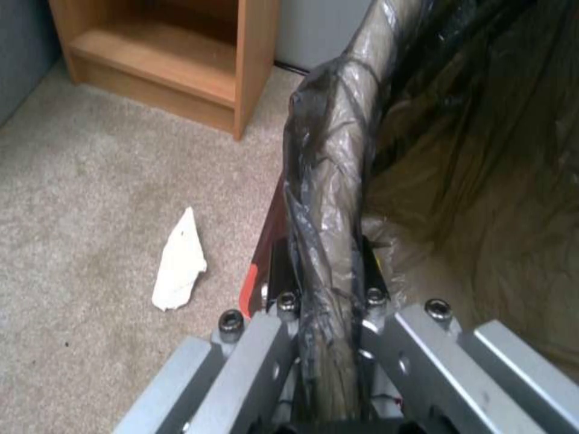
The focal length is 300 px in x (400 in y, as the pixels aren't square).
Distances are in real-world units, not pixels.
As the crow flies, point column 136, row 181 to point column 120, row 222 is 3.1 in.
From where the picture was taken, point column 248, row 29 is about 21.4 in away.
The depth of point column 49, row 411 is 13.5 in.
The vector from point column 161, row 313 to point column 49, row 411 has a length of 5.6 in.
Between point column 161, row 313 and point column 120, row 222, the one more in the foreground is point column 161, row 313.
